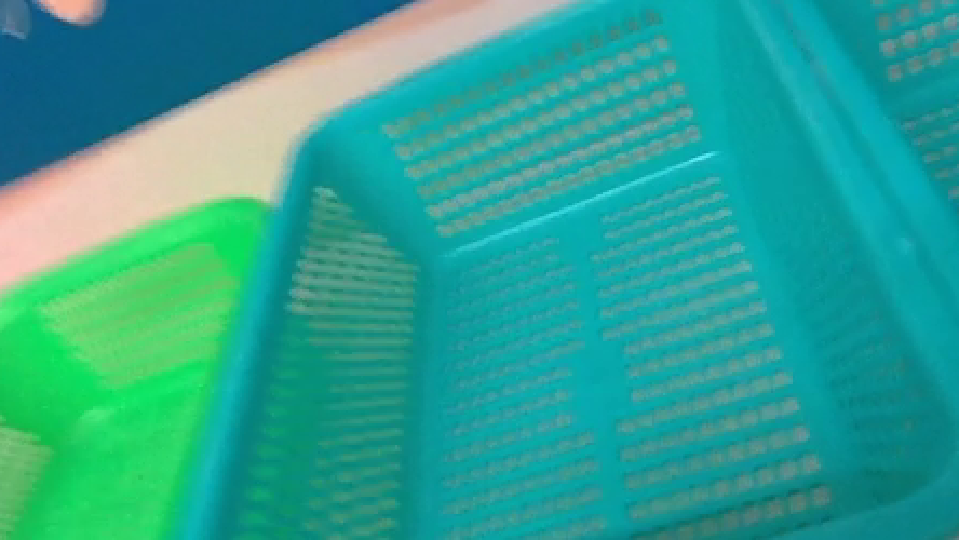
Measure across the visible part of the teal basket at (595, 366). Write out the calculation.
True size: about 26.3 cm
Edges: (175, 520), (901, 229)
Apparent size = sqrt((901 - 175)^2 + (520 - 229)^2) = 782 px
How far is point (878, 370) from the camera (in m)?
0.27
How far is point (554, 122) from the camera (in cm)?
47.6
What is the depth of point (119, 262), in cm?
51.4
